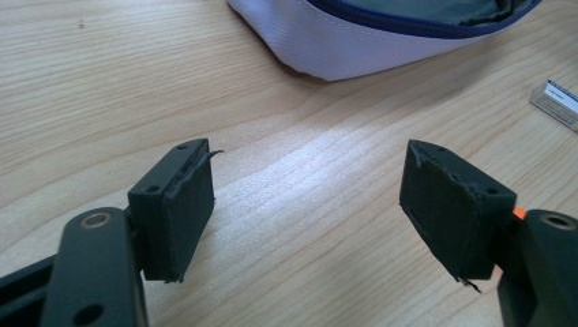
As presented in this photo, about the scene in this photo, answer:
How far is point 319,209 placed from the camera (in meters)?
0.128

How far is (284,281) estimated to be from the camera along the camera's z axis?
11.0 cm

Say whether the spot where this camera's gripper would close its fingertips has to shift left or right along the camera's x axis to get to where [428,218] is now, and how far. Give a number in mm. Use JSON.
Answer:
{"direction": "right", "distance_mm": 33}

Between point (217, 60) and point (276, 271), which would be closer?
point (276, 271)

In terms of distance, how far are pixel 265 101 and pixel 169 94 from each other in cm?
4.5

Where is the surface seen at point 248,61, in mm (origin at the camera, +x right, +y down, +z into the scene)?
(-22, -55, 159)

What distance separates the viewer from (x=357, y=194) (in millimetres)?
135

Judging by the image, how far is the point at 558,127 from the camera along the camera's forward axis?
19.4 cm

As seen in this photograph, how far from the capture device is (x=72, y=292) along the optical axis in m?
0.049

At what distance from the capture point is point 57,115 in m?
0.121

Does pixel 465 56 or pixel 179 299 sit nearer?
pixel 179 299

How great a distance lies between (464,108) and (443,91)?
0.016 m

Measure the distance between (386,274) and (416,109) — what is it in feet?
0.322

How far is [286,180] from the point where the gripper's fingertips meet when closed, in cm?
2.3

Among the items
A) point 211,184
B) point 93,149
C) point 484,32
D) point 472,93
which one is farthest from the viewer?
point 472,93

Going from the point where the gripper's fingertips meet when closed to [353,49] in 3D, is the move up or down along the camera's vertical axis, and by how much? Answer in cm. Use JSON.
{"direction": "up", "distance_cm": 5.5}

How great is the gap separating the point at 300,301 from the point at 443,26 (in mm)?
138

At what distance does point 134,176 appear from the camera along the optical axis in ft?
0.382

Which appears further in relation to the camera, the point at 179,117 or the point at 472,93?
the point at 472,93

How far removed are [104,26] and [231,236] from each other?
0.126 m

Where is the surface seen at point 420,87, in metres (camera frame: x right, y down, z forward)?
(0.081, -0.047, 0.181)

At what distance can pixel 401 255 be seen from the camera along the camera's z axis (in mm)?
126

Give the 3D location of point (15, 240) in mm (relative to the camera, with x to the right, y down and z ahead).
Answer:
(-91, 26, 98)

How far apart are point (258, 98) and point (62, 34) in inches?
3.86

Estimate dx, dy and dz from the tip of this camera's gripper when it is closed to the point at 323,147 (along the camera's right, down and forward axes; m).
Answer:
(0.007, -0.010, 0.032)

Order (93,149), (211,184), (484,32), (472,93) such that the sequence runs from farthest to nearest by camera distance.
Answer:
(472,93)
(484,32)
(93,149)
(211,184)

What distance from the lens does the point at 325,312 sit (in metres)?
0.108
